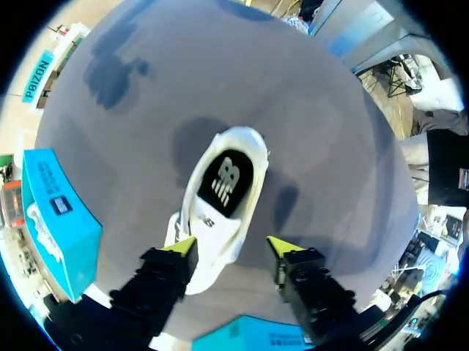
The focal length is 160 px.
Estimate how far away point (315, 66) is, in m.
0.222
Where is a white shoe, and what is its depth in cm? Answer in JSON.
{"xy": [223, 188], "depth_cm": 20.8}
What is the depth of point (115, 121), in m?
0.229
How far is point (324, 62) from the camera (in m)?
0.220
